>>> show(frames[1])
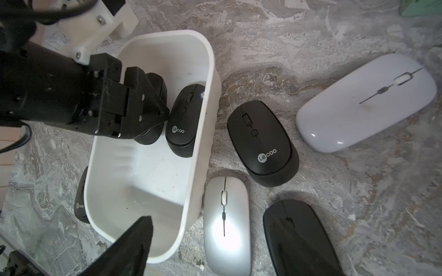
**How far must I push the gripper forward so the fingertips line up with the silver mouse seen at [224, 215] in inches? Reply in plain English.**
The approach depth from the fingertips to the silver mouse seen at [224, 215] is about 2.4 inches.

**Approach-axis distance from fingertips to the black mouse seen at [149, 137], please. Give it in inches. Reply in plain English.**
Moving straight along its axis, the tool tip reaches the level of the black mouse seen at [149, 137] after 5.5 inches.

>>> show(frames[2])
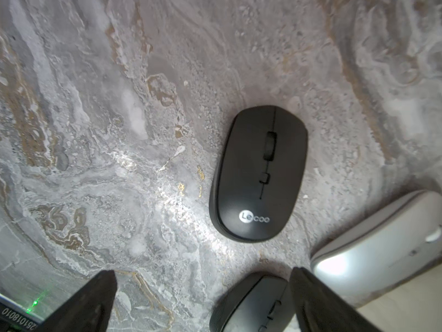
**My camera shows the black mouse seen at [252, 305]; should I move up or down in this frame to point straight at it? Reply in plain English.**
In the camera picture, the jaws need to travel toward the black mouse seen at [252, 305] by going down.

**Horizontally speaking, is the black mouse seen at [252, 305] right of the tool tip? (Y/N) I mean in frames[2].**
Y.

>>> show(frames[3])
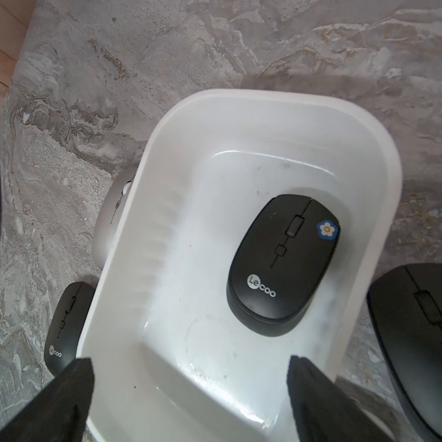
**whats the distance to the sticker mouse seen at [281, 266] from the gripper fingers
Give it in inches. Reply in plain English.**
The gap between the jaw tips and the sticker mouse seen at [281, 266] is about 3.9 inches.

